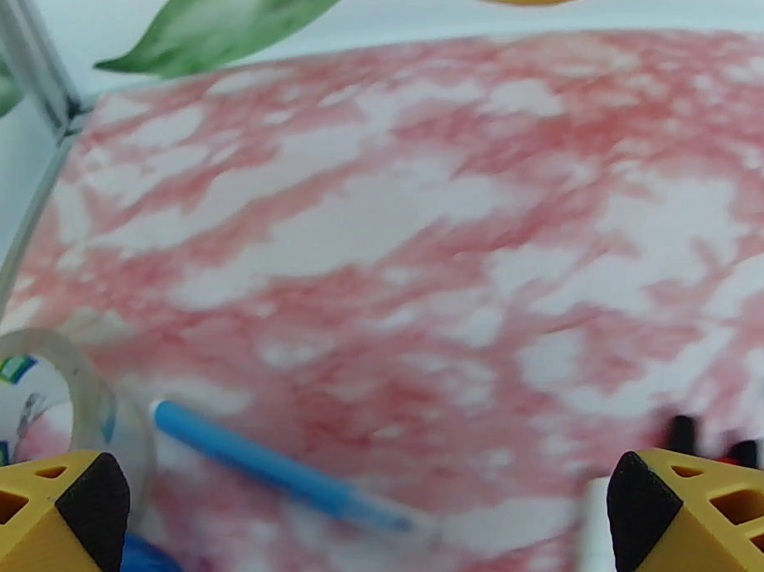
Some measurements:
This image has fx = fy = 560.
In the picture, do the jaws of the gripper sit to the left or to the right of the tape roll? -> right
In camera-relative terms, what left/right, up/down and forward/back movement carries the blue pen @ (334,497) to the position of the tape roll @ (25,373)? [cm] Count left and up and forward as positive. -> [14.8, 3.1, 2.8]
